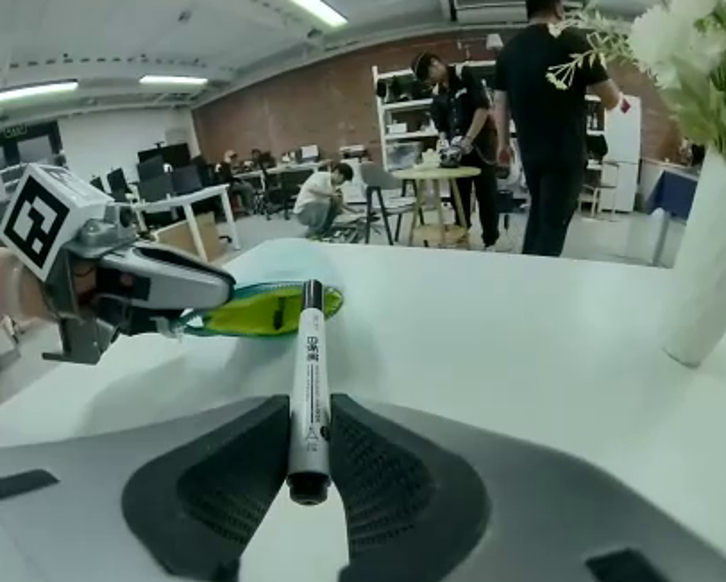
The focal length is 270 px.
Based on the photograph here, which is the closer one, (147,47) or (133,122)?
(147,47)

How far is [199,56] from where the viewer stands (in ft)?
9.388

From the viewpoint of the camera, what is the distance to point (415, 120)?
136.19 inches

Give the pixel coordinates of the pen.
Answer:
(310, 369)

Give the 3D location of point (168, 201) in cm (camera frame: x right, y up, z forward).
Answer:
(-185.0, 85.2, 210.0)

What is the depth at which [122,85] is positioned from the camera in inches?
100.57

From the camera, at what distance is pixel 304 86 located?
3833 millimetres

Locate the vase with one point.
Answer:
(717, 255)

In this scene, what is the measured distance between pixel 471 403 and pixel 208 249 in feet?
9.646

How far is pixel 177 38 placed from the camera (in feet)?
6.976

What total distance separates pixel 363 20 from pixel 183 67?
9.864ft

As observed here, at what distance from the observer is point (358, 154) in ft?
13.203

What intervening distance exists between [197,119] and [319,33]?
11.678 feet

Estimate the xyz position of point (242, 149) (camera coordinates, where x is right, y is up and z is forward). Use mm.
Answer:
(-2382, 2880, 4689)

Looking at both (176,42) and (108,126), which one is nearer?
(176,42)

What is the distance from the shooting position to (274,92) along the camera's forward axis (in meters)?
3.988

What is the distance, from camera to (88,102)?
8.085ft

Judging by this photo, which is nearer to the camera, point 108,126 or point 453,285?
point 453,285

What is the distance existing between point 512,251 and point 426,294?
2.355 metres
